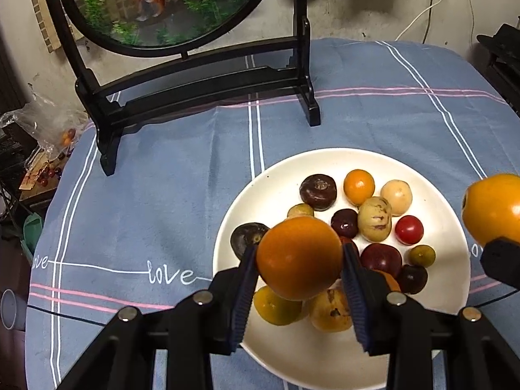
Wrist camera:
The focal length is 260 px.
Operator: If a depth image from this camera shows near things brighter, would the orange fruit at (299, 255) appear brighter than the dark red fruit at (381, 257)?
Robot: Yes
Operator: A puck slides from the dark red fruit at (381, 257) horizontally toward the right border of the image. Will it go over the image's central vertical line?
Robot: No
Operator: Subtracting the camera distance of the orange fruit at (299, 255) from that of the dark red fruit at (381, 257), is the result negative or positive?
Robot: Positive
